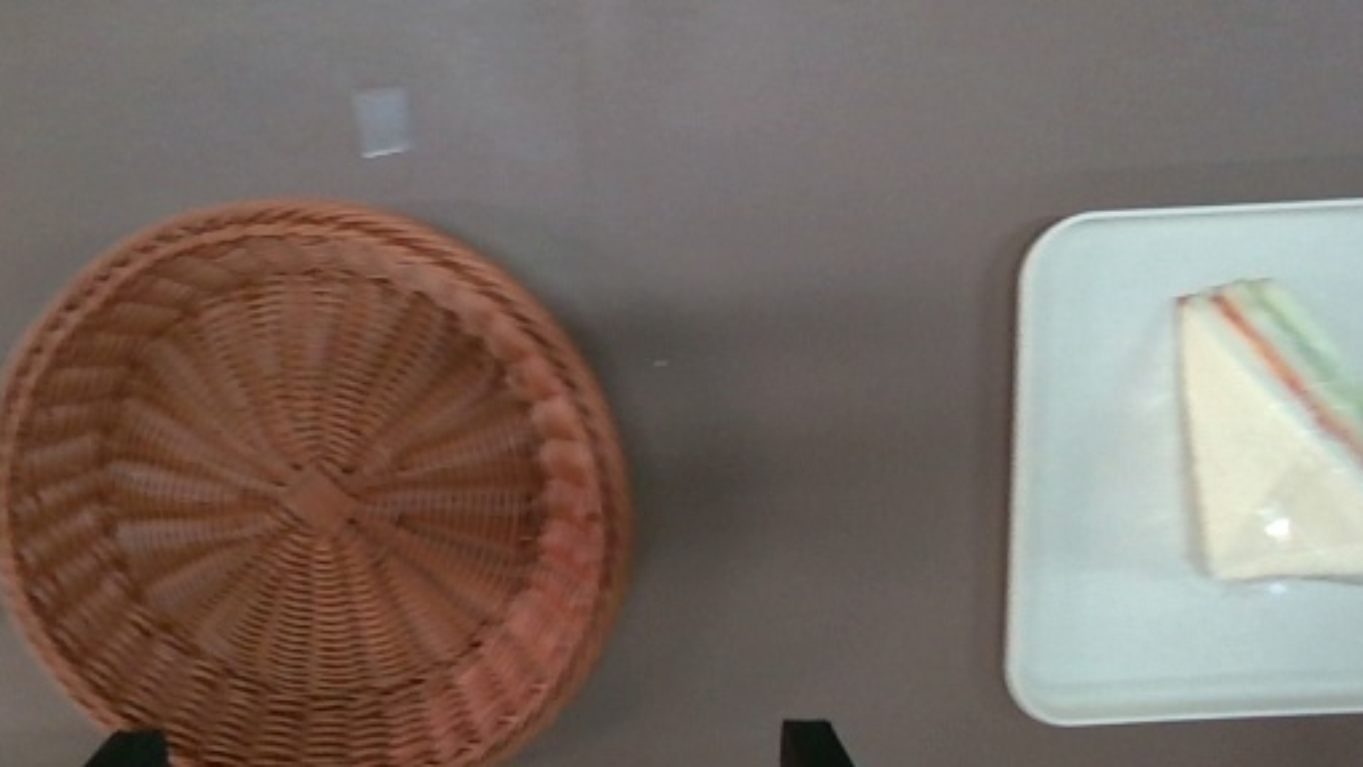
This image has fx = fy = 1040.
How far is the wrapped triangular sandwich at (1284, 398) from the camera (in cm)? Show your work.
True size: about 14.5 cm
Endpoints: (1284, 289), (1284, 578)
Apparent size = 578 - 289 = 289 px
Distance = focal length * true size / apparent size = 1040 * 14.5 / 289 = 52.2 cm
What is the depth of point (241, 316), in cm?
49.8
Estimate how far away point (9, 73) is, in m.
0.493
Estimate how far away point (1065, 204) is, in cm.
49.5
